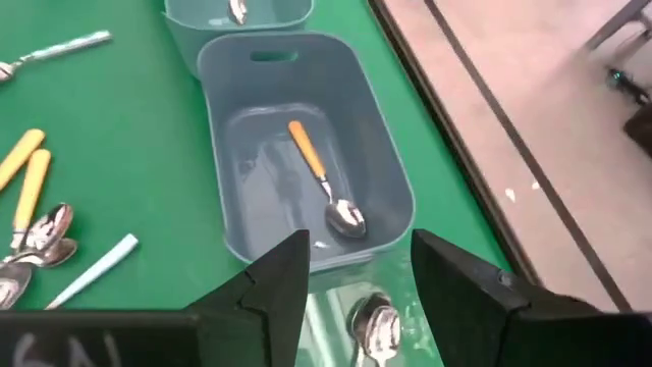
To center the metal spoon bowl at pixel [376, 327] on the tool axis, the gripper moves 0.04 m right and 0.21 m down.
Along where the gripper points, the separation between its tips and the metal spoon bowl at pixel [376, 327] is 0.18 m.
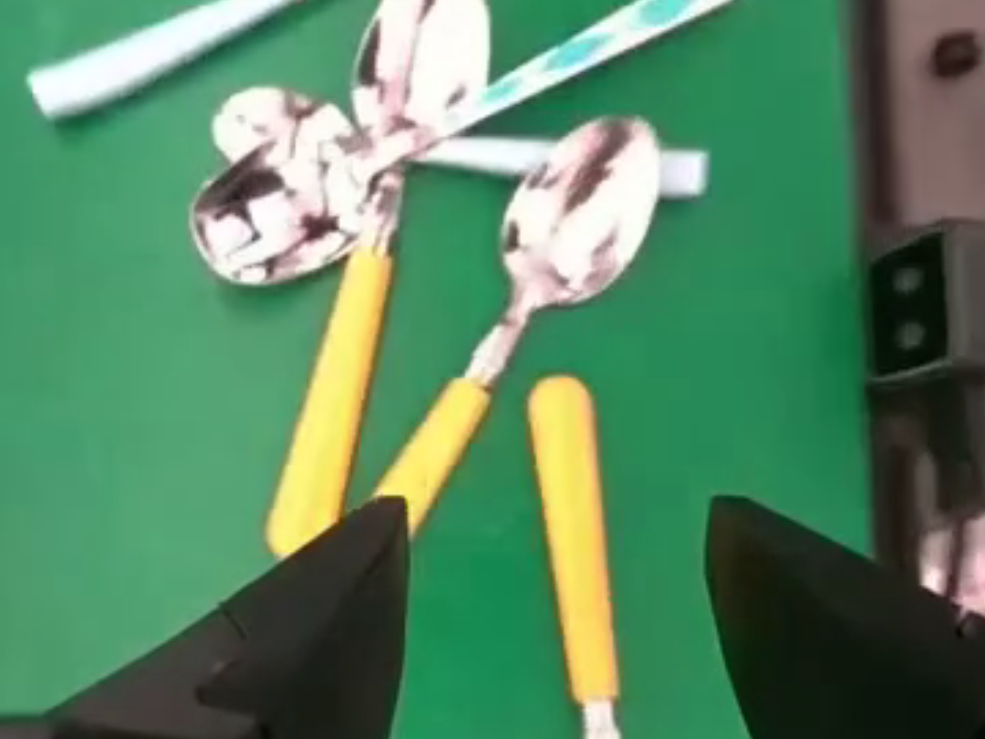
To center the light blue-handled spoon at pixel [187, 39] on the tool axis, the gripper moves 0.10 m left and 0.07 m up.
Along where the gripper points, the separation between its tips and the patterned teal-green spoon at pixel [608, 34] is 0.22 m.
